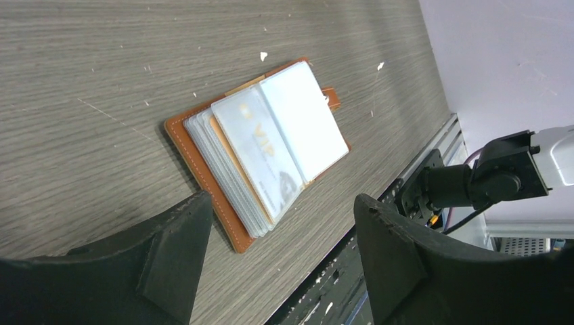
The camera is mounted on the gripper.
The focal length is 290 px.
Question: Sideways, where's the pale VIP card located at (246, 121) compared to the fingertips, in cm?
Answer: 2.6 left

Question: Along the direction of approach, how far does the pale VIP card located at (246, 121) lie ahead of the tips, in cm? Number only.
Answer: 7.2

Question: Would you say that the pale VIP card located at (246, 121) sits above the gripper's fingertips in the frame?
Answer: yes

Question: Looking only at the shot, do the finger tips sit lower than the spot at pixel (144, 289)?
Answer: no

